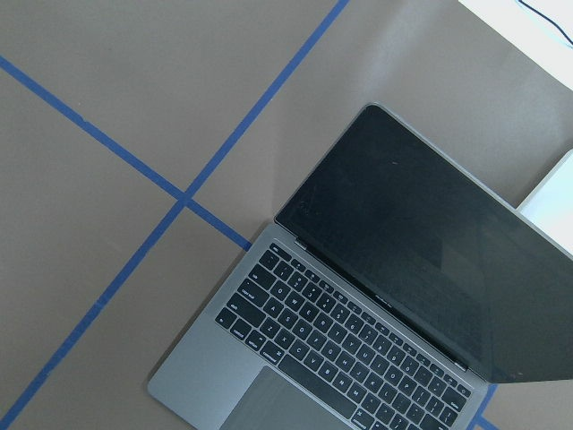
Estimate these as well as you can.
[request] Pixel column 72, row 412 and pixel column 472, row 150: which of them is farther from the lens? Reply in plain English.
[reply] Looks like pixel column 472, row 150.
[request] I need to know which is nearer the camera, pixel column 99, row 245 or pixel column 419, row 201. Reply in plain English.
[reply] Pixel column 419, row 201 is closer.
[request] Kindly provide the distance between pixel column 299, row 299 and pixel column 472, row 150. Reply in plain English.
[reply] About 274 mm.
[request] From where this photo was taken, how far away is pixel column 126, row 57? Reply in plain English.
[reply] Looks like 457 mm.
